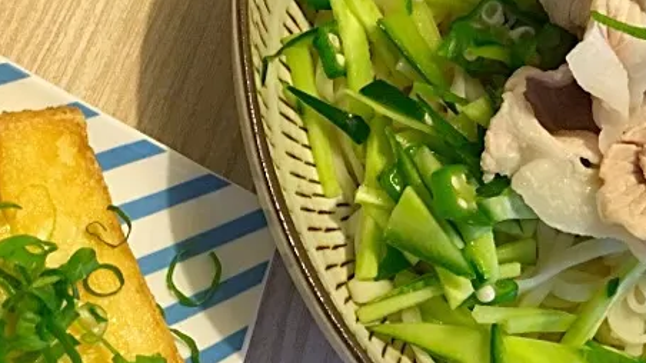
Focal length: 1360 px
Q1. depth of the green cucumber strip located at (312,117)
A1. 42.8 centimetres

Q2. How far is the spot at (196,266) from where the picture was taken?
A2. 42.7 centimetres

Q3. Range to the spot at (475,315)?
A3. 42.0 centimetres

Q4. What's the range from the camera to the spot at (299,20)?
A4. 44.0 centimetres

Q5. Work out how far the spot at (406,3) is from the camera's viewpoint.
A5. 43.3 centimetres

